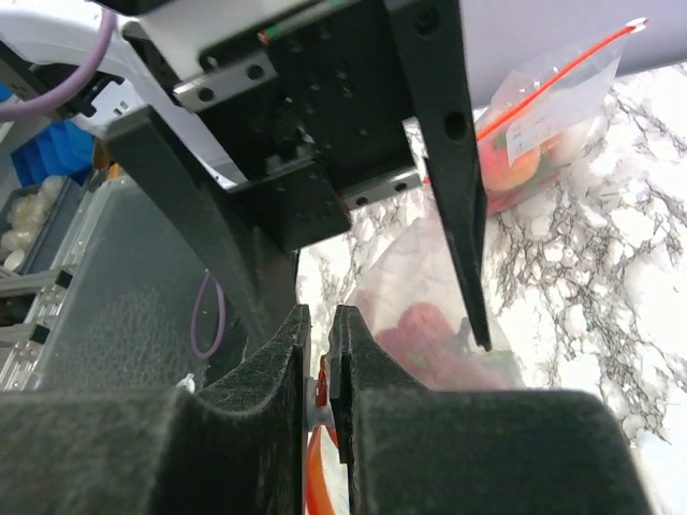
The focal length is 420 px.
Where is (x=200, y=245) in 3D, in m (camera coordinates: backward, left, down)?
(-0.160, 0.055, -0.005)

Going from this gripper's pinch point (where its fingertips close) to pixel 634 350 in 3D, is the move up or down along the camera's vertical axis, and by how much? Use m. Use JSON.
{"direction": "down", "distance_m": 0.078}

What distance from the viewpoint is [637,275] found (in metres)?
0.480

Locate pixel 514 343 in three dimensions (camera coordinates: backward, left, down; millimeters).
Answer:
(-489, -197, 98)

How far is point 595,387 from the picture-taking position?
1.437 ft

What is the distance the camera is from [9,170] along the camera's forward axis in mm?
2332

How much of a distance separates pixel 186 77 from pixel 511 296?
46.5 centimetres

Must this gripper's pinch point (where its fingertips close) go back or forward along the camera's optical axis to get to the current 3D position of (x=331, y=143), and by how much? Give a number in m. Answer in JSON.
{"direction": "forward", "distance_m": 0.022}

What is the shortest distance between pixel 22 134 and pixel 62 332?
2.083 m

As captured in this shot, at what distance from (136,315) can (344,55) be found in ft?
2.310

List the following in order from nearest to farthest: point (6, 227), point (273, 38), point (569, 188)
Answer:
point (273, 38)
point (569, 188)
point (6, 227)

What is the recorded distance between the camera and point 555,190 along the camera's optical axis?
571 millimetres

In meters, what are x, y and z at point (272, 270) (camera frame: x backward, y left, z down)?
(-0.185, 0.032, 0.005)

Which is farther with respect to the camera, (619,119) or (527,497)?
(619,119)

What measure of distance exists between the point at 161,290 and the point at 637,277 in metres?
0.703

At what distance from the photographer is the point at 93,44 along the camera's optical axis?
0.302 meters

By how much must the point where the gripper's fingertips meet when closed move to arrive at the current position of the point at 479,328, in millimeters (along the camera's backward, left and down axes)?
(-9, -57, 8)

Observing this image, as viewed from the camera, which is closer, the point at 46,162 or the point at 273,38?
the point at 273,38

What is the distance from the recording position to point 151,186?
150mm

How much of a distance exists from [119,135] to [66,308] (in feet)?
2.695

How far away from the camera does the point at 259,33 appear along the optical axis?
0.138 metres

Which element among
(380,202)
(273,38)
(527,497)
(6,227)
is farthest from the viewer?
(6,227)

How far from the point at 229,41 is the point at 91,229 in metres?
0.919

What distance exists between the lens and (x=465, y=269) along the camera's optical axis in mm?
151

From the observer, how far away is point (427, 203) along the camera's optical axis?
0.634 m

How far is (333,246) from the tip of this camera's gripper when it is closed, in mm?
508

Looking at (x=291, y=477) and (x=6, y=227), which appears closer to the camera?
(x=291, y=477)
